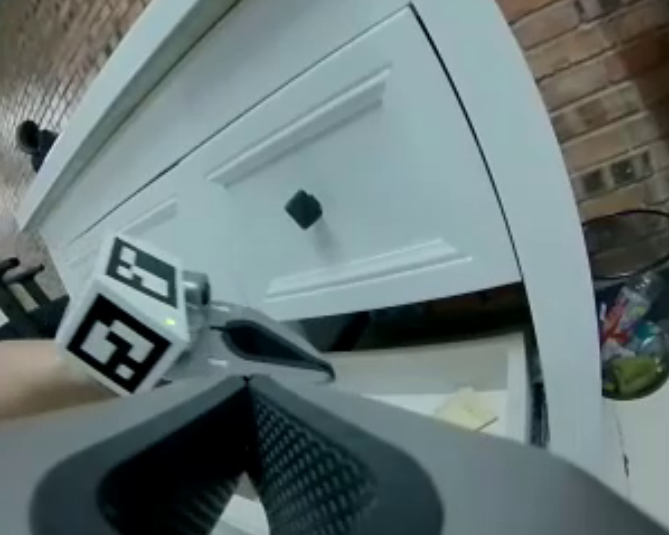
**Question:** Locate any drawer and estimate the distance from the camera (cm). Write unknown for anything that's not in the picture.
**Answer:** (479, 368), 34.4 cm

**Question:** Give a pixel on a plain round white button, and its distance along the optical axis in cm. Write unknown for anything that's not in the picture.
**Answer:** unknown

